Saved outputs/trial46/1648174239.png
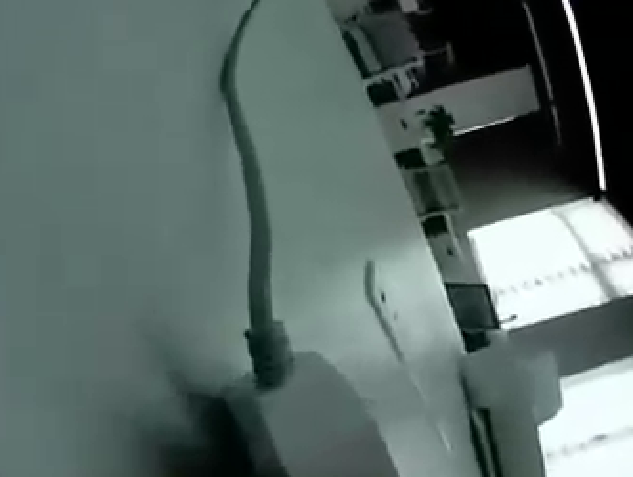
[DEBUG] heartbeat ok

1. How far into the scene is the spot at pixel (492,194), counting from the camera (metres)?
4.94 metres
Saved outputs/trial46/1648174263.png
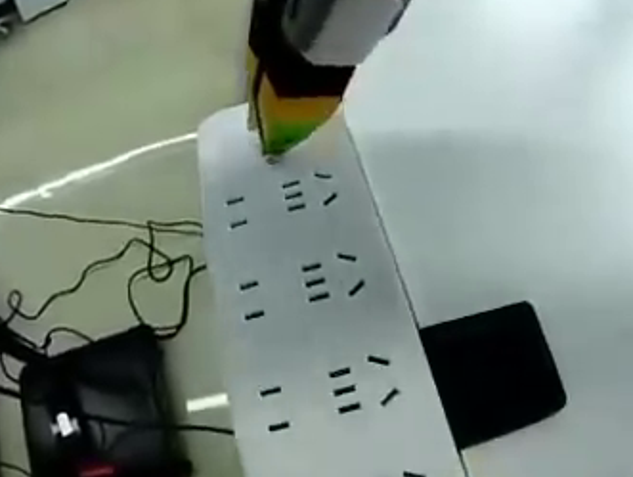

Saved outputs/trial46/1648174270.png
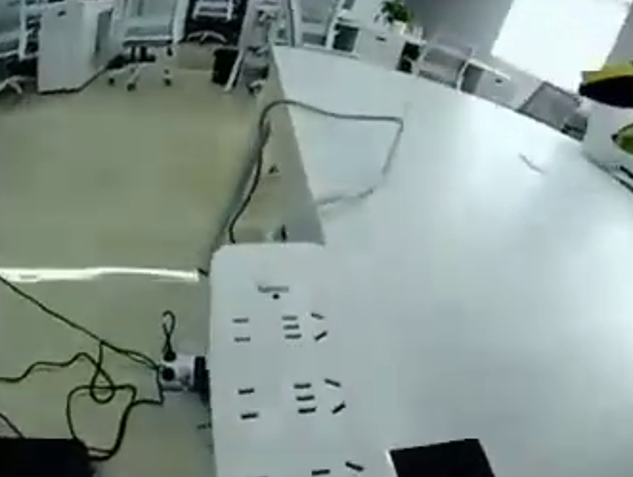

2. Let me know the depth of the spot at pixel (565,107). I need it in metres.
2.62 metres
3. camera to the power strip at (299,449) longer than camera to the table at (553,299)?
nope
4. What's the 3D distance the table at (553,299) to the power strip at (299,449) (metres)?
0.27 metres
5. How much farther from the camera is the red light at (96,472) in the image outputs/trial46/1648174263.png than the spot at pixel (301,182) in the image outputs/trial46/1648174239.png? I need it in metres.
0.43 metres
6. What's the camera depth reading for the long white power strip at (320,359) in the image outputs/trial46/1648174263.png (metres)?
0.14 metres
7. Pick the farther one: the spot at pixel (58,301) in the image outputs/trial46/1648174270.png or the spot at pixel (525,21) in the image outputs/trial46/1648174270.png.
the spot at pixel (525,21) in the image outputs/trial46/1648174270.png
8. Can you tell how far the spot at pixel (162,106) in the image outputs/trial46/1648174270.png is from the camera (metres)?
2.66 metres
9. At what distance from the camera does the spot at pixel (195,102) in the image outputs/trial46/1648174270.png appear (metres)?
2.84 metres
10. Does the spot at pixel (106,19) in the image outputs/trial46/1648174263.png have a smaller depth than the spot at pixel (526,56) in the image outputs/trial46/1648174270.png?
yep
